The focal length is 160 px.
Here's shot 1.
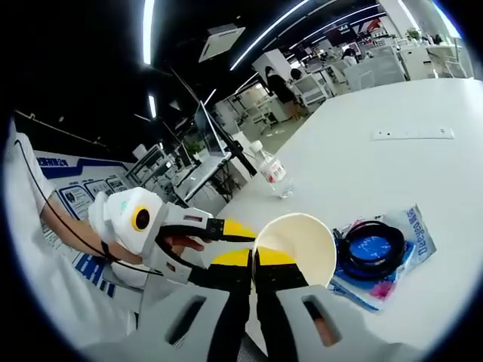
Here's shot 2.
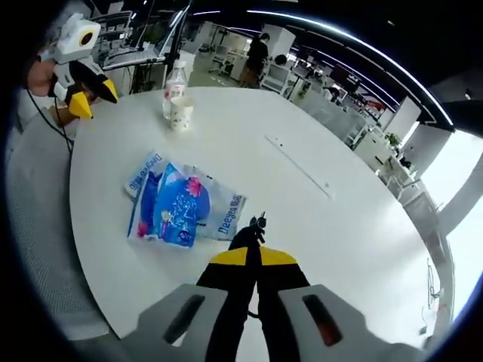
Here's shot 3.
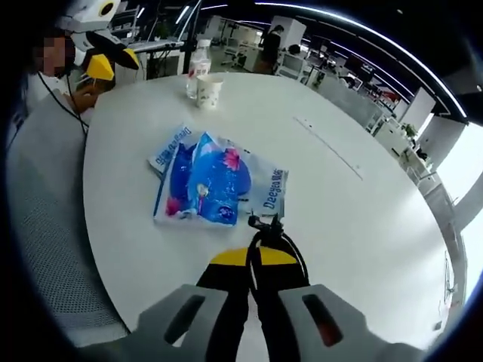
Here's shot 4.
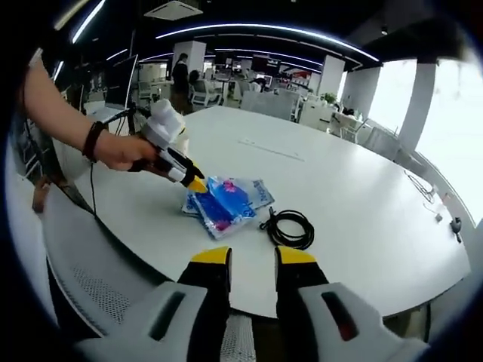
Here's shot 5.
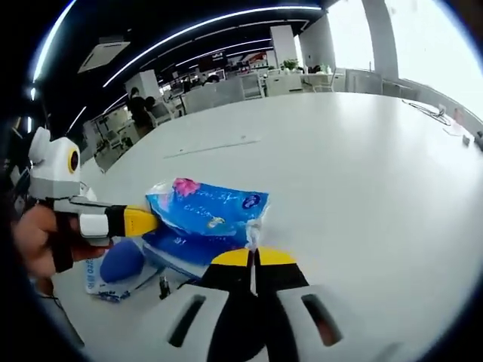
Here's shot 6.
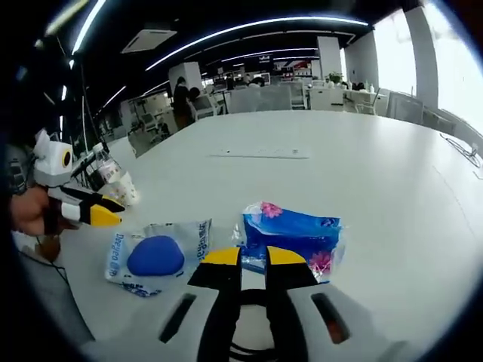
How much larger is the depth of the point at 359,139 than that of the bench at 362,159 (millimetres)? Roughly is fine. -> 101 millimeters
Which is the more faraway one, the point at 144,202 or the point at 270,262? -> The point at 144,202
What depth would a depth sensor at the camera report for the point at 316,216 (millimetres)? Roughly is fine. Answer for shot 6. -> 225 millimeters
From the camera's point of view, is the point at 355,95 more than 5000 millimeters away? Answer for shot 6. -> No
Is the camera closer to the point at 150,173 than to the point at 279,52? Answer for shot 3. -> Yes
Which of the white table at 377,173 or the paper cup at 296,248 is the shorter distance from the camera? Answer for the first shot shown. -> The paper cup
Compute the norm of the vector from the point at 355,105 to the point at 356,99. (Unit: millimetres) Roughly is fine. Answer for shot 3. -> 41 millimeters
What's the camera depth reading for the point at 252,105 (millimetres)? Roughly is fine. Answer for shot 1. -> 4996 millimeters
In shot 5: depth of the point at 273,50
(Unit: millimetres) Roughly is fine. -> 4435 millimeters
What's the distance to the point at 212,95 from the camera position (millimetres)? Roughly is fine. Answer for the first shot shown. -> 5146 millimeters
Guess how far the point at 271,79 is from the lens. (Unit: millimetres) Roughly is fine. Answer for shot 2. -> 2611 millimeters
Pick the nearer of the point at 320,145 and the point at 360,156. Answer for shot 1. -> The point at 360,156
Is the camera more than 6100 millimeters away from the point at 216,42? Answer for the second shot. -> No
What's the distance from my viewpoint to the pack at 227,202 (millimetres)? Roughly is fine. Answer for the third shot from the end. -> 362 millimeters
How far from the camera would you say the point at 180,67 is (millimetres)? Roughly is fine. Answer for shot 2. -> 319 millimeters
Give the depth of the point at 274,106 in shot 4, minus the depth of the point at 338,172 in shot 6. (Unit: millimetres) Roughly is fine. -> 925 millimeters
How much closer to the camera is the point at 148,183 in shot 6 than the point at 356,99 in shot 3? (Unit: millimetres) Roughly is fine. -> 419 millimeters
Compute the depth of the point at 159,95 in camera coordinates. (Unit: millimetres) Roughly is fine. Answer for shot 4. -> 3609 millimeters
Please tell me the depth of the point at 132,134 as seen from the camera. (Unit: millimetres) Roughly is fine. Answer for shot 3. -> 254 millimeters
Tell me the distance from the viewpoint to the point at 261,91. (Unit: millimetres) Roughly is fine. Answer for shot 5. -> 2754 millimeters
